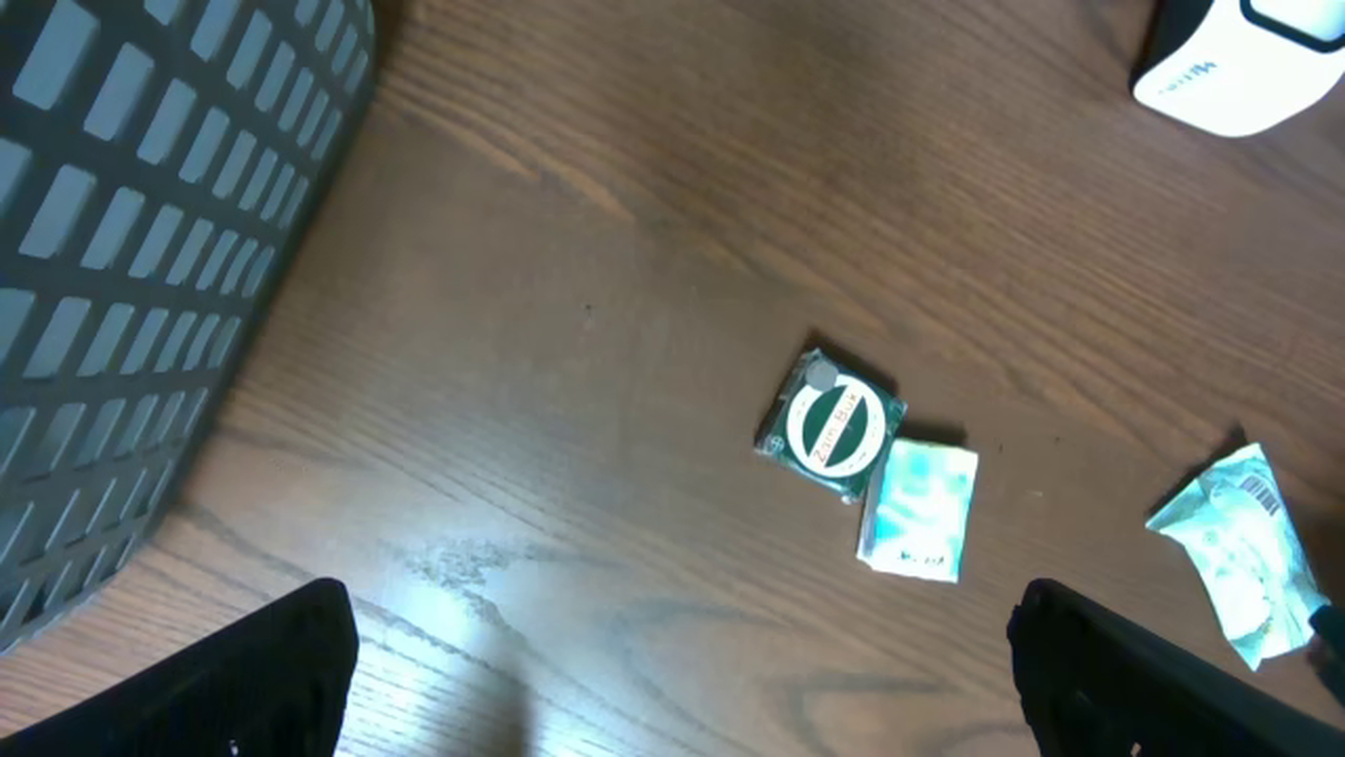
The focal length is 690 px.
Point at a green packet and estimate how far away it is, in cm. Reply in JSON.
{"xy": [829, 427], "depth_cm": 37.7}
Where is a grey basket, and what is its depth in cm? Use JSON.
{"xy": [183, 104], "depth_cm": 21.3}
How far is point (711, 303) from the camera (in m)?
0.395
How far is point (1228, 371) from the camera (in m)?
0.433
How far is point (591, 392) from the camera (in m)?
0.387
